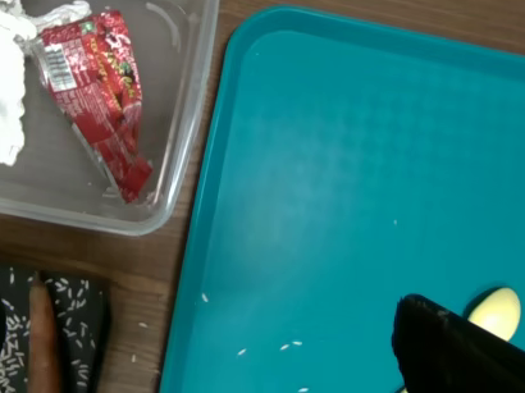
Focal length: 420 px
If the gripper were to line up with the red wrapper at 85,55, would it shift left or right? It's left for the red wrapper.
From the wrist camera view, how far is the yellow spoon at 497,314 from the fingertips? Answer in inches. Distance is 12.6 in.
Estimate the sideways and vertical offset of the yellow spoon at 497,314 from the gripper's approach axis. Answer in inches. You'd move 8.8 in right and 6.5 in down.
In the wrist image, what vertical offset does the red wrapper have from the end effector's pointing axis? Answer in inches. Just 0.5 in up.
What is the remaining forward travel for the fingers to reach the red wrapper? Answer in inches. About 8.9 in, forward only.
